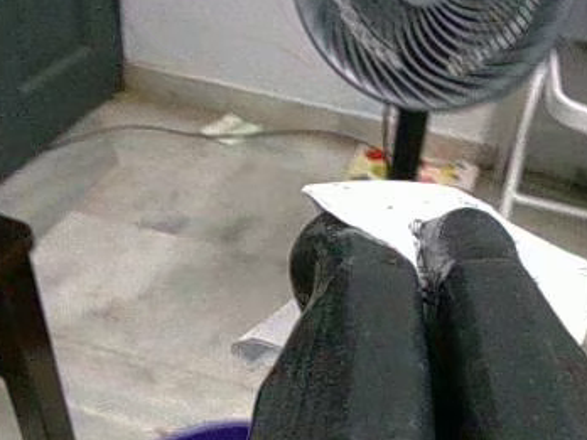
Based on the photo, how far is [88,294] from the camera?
1152 millimetres

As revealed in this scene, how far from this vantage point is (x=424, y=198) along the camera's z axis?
101 millimetres

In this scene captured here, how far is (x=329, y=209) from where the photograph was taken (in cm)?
9.6

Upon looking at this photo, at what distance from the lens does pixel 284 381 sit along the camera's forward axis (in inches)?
2.54

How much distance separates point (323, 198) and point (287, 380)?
0.132ft

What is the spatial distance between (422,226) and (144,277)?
1.13m

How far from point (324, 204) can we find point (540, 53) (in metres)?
0.53

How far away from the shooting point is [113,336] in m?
1.09

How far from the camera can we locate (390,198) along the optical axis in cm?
10.1

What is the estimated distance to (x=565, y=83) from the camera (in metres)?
1.04

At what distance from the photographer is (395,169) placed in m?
0.81

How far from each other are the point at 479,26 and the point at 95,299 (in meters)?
0.80

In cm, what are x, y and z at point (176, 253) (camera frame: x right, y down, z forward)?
(-20.5, 6.0, 123.8)

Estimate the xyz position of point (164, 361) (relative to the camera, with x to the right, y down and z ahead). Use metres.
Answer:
(-0.192, 0.215, 1.055)

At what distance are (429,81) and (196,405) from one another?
61.0cm

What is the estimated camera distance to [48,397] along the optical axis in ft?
2.54

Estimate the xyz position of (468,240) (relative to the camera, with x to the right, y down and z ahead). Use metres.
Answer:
(0.022, 0.003, 0.084)
